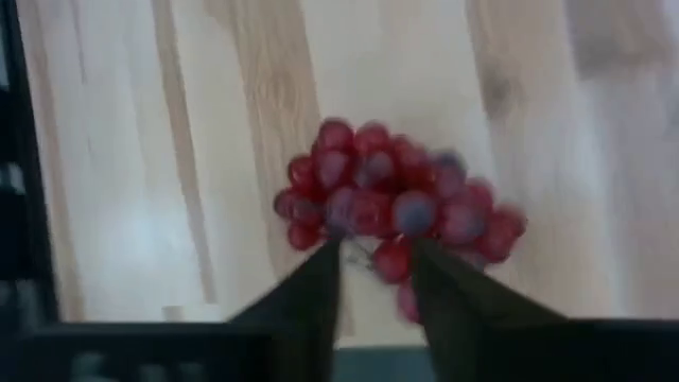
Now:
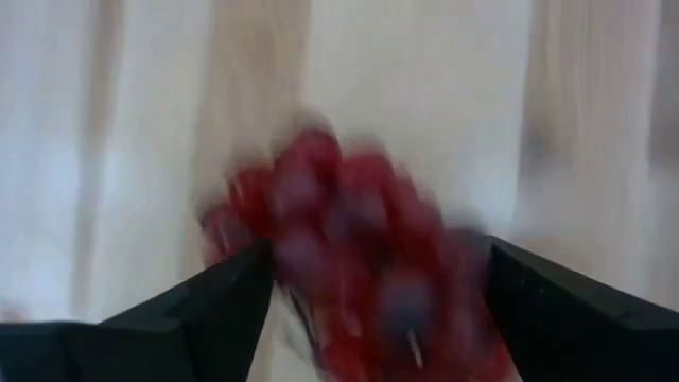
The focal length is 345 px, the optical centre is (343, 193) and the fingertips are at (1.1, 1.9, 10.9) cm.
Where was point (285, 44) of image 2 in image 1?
[298, 75]
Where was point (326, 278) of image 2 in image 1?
[364, 213]
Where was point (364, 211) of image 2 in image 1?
[376, 164]
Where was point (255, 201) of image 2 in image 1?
[307, 179]
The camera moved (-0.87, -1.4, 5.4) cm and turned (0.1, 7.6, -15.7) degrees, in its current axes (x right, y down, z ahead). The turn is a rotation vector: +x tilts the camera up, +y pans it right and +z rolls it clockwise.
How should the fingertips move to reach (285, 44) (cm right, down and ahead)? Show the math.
Match in image 1: (298, 75)
Lens distortion: small, but the parallax is too slight for a reliable depth
Depth by eye ≈ 14.5 cm
Right of the camera = (x − centre x) × depth / focal length = (285 − 343) × 14.5 / 345 = -2.4 cm
Down from the camera = (y − centre y) × depth / focal length = (44 − 193) × 14.5 / 345 = -6.3 cm
Offset = (right, down, depth) − fingertips = (-2.4, -6.3, 14.5) − (1.1, 1.9, 10.9) = (-3.5, -8.2, 3.6) cm
Is that point where the fingertips would close? no
